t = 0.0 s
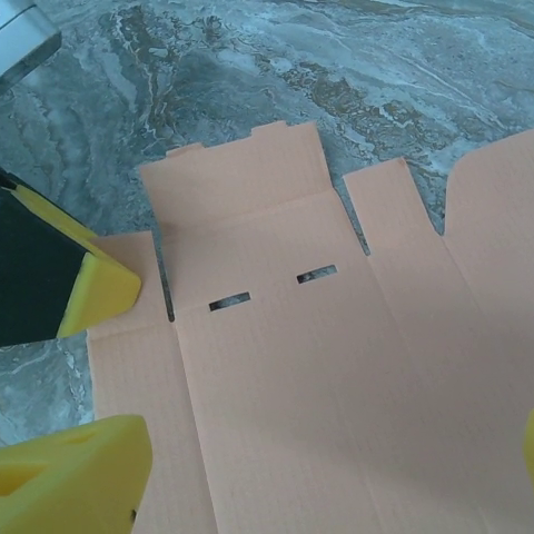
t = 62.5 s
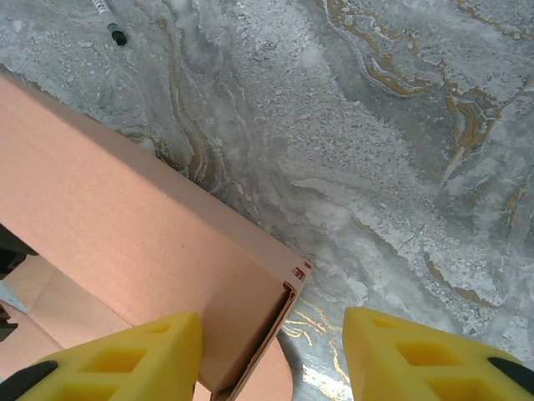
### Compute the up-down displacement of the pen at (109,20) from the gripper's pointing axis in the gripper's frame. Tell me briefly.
That's 91 millimetres up, gripper frame.

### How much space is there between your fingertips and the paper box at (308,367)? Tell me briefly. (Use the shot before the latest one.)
111 millimetres, roughly.

